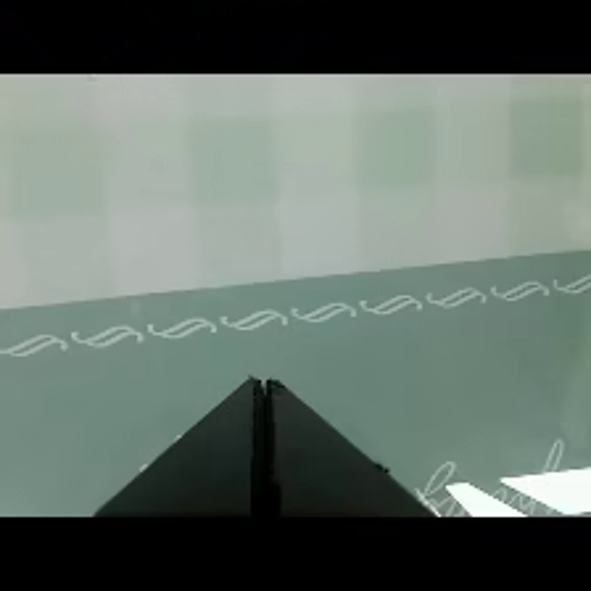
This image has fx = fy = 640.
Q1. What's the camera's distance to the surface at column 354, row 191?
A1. The photo places the surface at column 354, row 191 at a depth of 0.303 m.

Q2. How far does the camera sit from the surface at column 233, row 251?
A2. The depth of the surface at column 233, row 251 is 0.299 m.

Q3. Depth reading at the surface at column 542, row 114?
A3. The surface at column 542, row 114 is at a depth of 0.311 m.

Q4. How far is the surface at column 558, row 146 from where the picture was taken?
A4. Along the camera's viewing axis, the surface at column 558, row 146 is 0.315 m out.

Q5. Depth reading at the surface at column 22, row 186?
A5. Seen from the camera, the surface at column 22, row 186 lies at a depth of 0.278 m.

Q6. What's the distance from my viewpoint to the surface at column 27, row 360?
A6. In camera coordinates, the surface at column 27, row 360 has a depth of 0.293 m.

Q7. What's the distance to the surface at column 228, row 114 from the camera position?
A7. The camera sees the surface at column 228, row 114 at a depth of 0.287 m.

